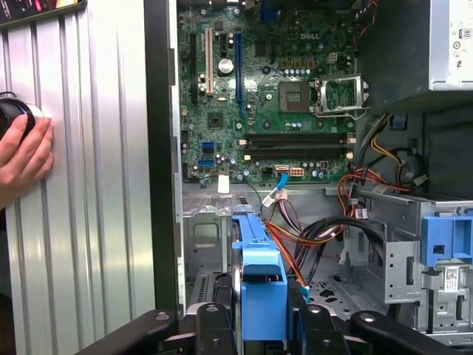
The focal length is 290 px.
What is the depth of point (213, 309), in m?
0.110
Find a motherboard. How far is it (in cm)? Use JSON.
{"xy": [252, 127], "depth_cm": 40.8}
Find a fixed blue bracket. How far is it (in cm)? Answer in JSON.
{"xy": [264, 281], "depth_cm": 13.7}
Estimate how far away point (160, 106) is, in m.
0.250
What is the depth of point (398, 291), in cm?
28.1
